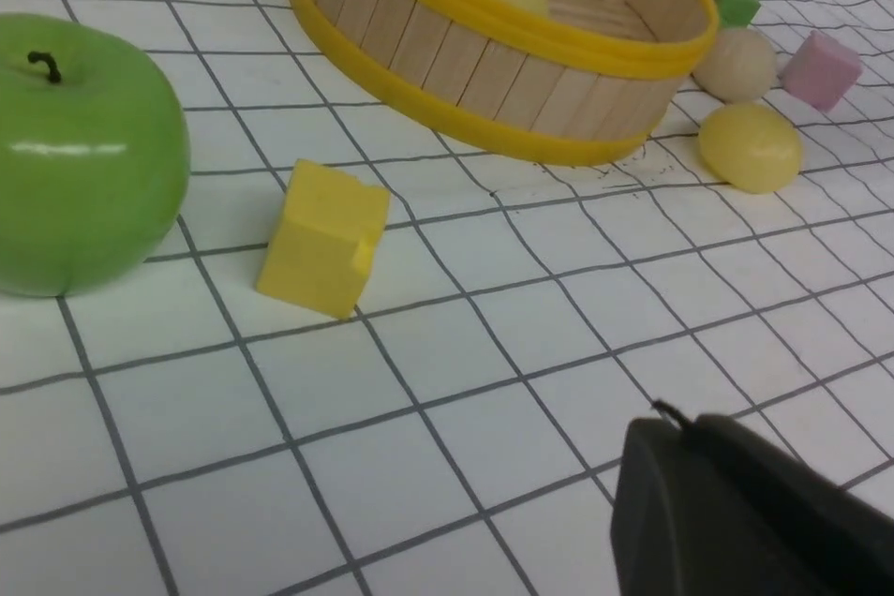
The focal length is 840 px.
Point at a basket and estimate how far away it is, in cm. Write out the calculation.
Pixel: (543, 88)
Endpoints: (315, 43), (711, 43)
Apparent size = 711 - 315 = 396 px
Actual size ≈ 18.8 cm
Depth = focal length * actual size / apparent size = 840 * 18.8 / 396 = 39.9 cm
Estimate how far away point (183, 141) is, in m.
0.245
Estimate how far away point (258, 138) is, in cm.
34.2
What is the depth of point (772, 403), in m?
0.331
